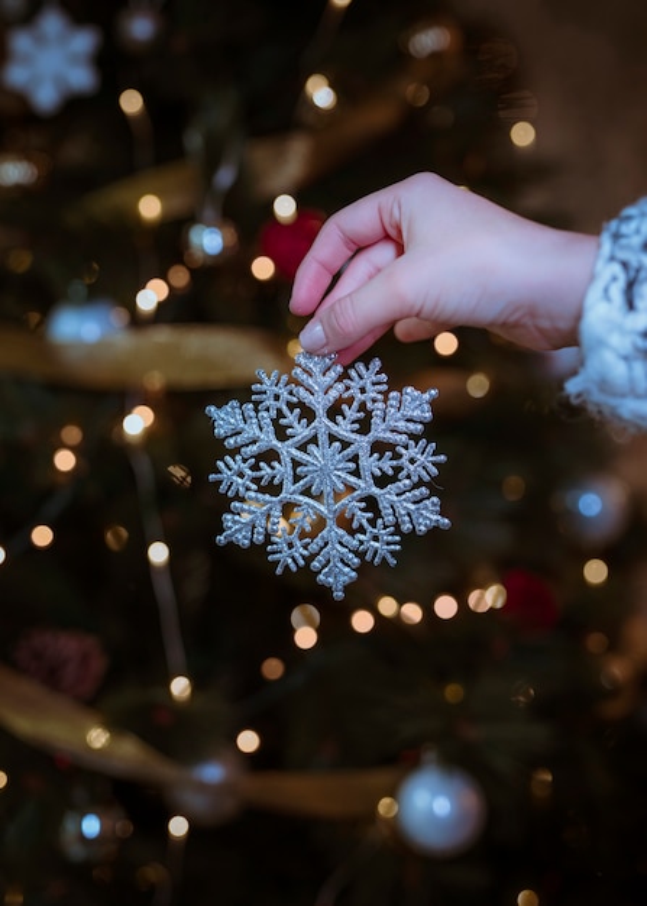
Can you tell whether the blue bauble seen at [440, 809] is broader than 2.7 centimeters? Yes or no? yes
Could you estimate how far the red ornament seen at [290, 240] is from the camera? 101.9 centimeters
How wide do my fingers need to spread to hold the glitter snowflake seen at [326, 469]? 9.5 centimeters
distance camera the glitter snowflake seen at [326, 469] 67.9 centimeters
